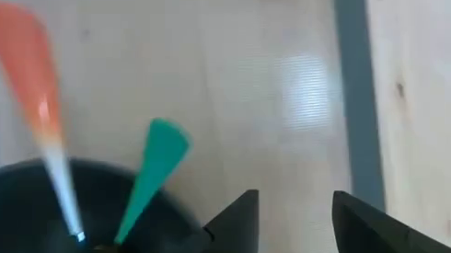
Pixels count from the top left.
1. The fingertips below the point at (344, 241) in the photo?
no
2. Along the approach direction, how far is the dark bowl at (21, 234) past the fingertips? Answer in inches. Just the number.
2.5
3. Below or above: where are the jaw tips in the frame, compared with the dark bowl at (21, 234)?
above
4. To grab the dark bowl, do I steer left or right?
left
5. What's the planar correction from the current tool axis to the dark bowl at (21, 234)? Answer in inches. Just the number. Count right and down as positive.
(-6.8, 2.4)
